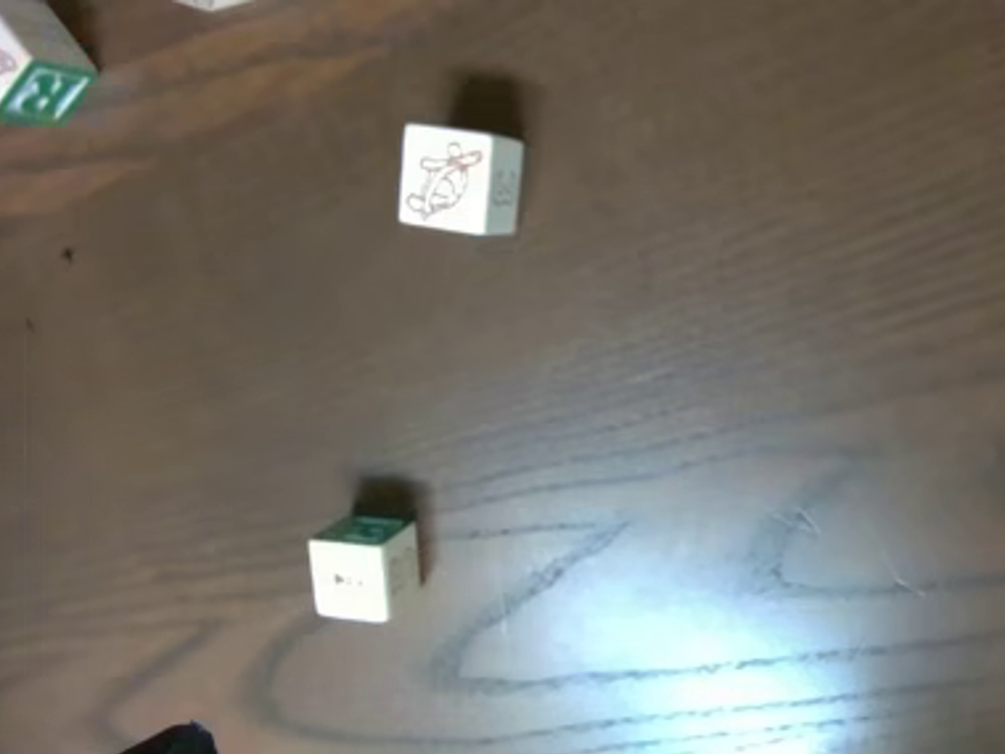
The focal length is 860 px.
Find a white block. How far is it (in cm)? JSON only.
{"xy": [363, 554], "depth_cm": 31.0}
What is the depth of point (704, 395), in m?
0.295
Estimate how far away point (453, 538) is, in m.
0.334
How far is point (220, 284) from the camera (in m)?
0.327
